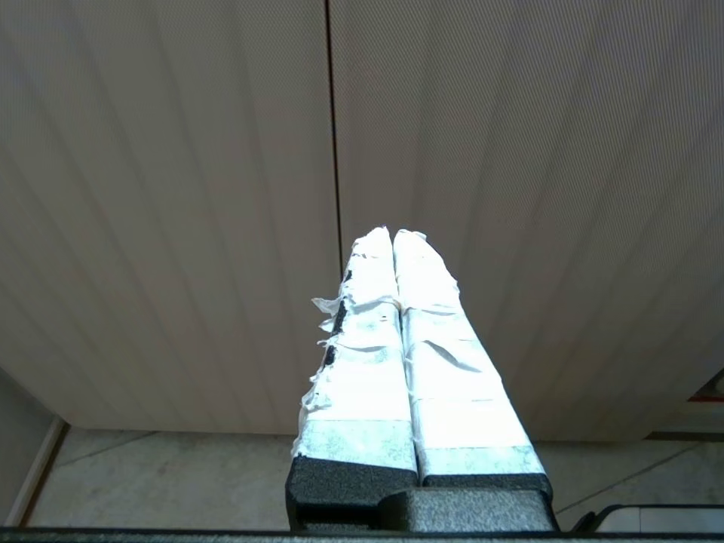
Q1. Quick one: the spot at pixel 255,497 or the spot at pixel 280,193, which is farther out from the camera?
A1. The spot at pixel 255,497

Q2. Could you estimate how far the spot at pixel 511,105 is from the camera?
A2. 30.6 cm

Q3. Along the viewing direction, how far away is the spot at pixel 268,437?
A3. 77.2 cm

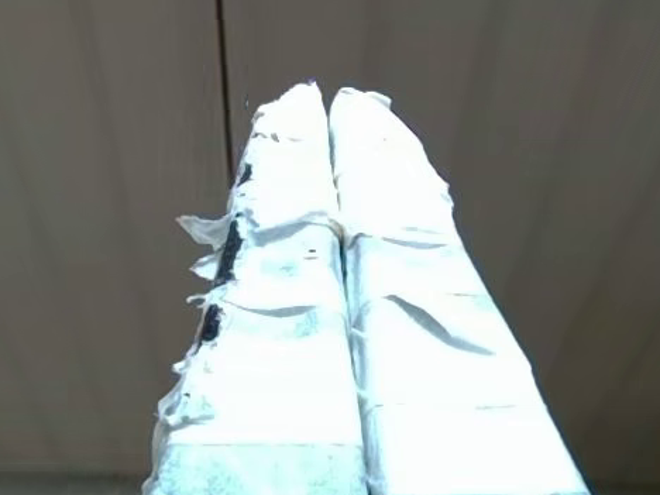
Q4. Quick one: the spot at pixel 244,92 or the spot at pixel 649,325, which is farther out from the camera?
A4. The spot at pixel 649,325

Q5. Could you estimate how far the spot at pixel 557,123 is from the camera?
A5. 40.4 cm

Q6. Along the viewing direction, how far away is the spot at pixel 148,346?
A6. 56.8 cm

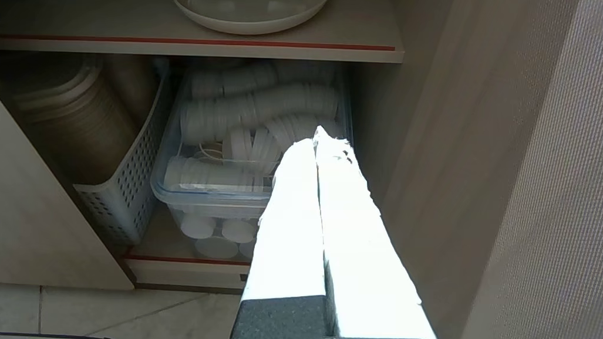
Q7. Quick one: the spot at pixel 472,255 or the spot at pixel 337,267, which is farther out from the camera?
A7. The spot at pixel 472,255

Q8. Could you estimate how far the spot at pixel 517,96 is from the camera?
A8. 21.8 cm

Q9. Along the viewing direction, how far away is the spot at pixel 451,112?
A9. 30.0 cm

